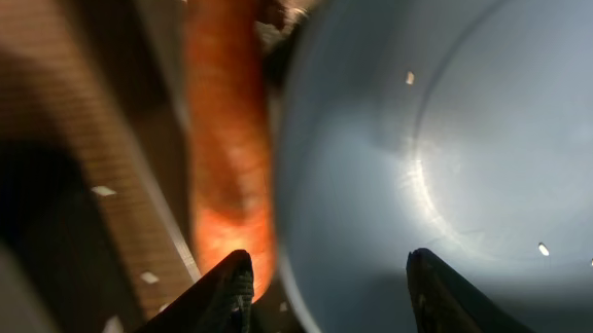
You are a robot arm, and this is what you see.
How far ahead of your fingertips is the carrot, counting only the way the gripper faces? (in cm)
Around 1.4 cm
Give me the in-plane correction for aiming the gripper at the carrot. (in cm)
Left by 2.7 cm / up by 3.2 cm
